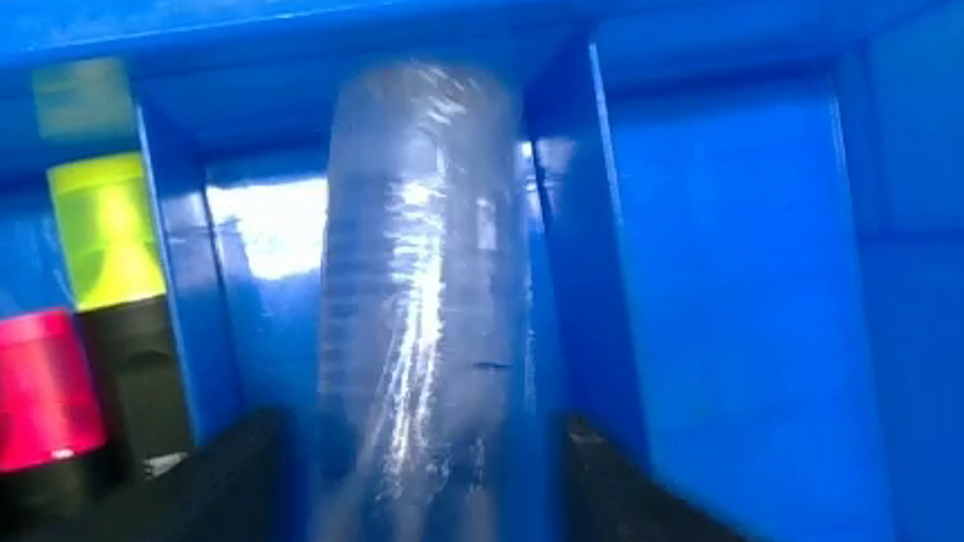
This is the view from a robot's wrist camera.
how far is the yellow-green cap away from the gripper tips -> Something like 9.5 cm.
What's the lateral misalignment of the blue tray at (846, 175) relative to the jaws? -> 10.8 cm right, more or less.
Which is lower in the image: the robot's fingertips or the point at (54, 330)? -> The robot's fingertips are lower in the image.
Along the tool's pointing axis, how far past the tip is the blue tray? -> Approximately 9.4 cm.
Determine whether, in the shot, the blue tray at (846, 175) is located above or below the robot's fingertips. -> The blue tray at (846, 175) appears above the robot's fingertips in the shot.
